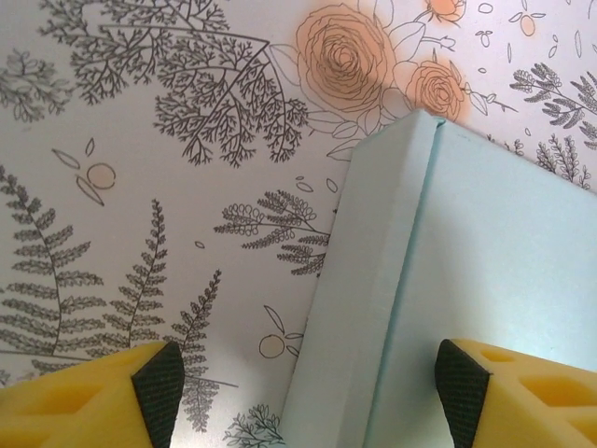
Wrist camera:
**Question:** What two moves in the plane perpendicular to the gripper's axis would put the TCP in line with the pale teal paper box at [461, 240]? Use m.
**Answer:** Shift 0.042m to the right and 0.024m up.

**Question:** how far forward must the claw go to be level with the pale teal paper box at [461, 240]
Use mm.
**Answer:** 19mm forward.

